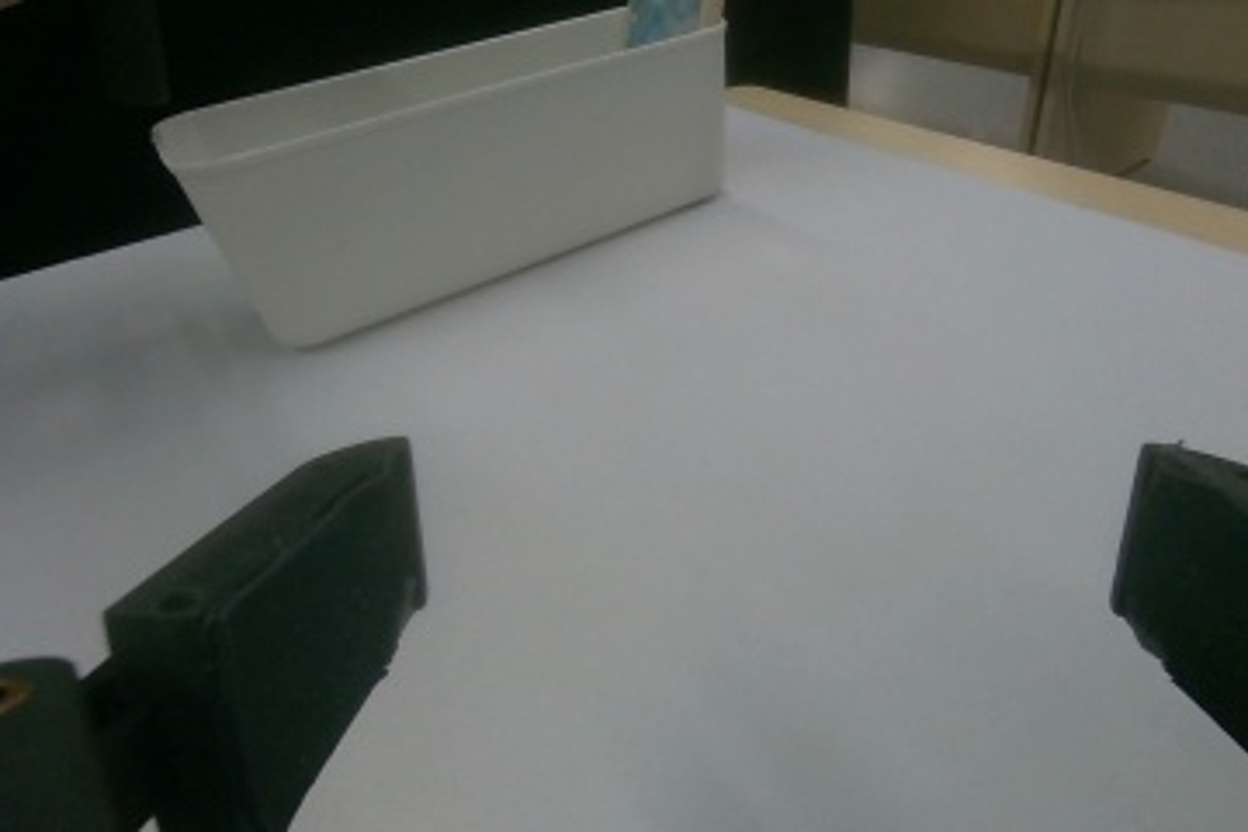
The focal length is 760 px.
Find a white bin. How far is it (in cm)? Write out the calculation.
Location: (393, 182)
Opposite edges: (213, 237), (719, 115)
Size in the image = √((719 − 213)² + (237 − 115)²) = 520 px
Actual size ≈ 25.5 cm
Depth = focal length × actual size ÷ size in the image = 760 × 25.5 ÷ 520 = 37.3 cm
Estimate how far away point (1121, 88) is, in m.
1.521
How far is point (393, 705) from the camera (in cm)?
20.8
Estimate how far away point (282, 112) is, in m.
0.388
